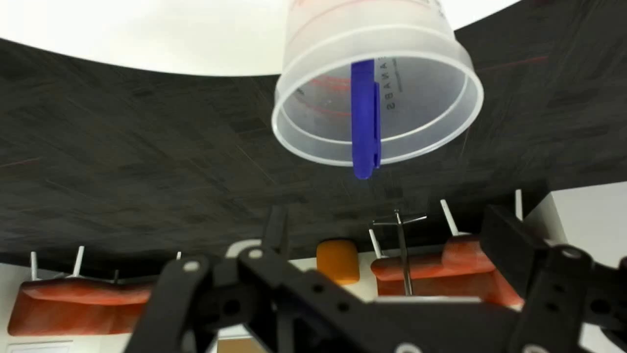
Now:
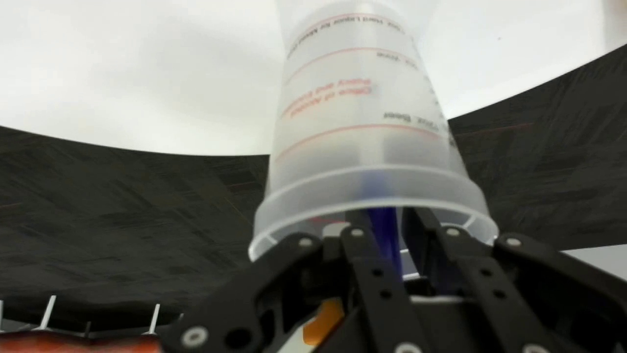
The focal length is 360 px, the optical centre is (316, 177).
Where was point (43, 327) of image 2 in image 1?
[75, 275]
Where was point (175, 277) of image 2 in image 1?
[194, 226]
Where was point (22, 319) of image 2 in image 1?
[56, 268]
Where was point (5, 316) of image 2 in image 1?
[39, 267]
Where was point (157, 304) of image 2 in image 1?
[179, 251]
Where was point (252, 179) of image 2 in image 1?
[262, 126]
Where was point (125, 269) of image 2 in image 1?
[146, 219]
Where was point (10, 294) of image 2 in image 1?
[42, 246]
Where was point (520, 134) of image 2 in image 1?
[533, 68]
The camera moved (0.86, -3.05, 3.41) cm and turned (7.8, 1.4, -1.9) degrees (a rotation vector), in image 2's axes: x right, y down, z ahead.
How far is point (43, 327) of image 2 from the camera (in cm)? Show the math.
Match in image 1: (75, 275)
Lens distortion: small
Corrected for the turn = (75, 275) rotated by (-7.8, -1.4, 1.9) degrees = (46, 323)
Disparity in y = 323 − 327 = -4 px, too small to triangulate
Depth by eye ≈ 386.6 cm
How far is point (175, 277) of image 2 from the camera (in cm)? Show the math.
Match in image 1: (194, 226)
Lens distortion: small
Corrected for the turn = (194, 226) rotated by (-7.8, -1.4, 1.9) degrees = (178, 273)
Disparity in y = 273 − 277 = -4 px, too small to triangulate
Depth by eye ≈ 328.9 cm
